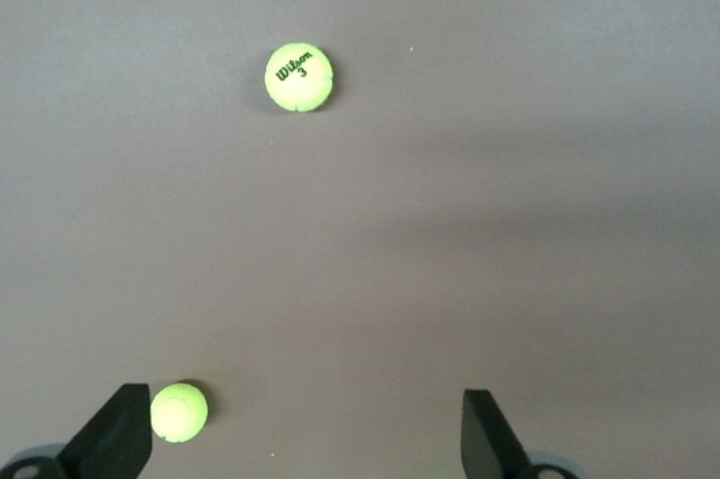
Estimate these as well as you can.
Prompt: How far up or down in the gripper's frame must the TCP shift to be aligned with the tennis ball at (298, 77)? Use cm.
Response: 17 cm up

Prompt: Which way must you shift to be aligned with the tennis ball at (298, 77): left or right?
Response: Left

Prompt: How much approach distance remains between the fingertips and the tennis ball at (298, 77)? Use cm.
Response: 37 cm

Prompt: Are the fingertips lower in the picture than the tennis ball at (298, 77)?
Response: Yes

